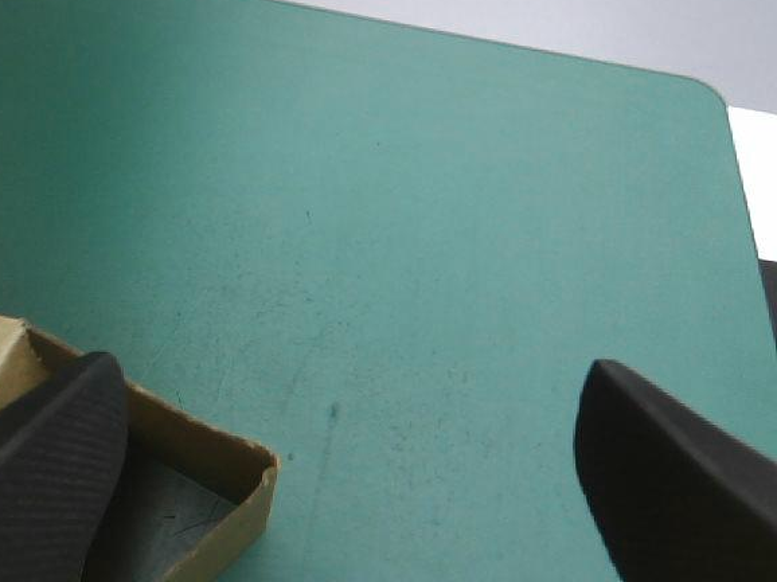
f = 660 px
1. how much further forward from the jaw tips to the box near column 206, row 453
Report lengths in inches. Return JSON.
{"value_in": 6.8}
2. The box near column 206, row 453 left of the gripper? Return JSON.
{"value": true}
